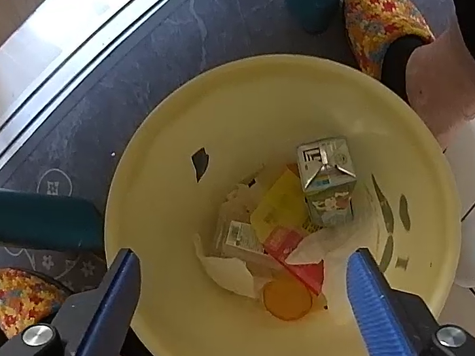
Planning a pinch grasp on the small carton at <326, 183>: how wide is it? In mm, please. Digits only.

46

How far from the camera would you say the small carton at <326, 183> is? In mm, please. Digits only.

321

Estimate the camera's range to the yellow bin at <178, 186>. In mm, please. Digits only.

332

